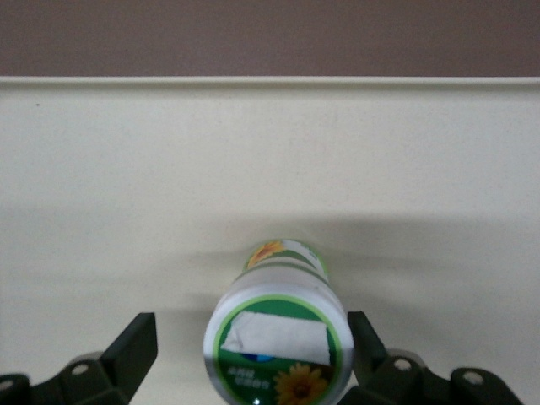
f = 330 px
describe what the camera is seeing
A gripper's two black fingers are on either side of a white container with a green flower label, against a plain off-white surface with a brown strip along the top.

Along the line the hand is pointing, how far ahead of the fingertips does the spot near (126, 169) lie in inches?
~2.1 in

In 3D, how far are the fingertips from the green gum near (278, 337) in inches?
~1.7 in

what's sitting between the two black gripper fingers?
a white and green container

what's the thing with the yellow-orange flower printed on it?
It's a white plastic container with a round green label, maybe a gum bottle.

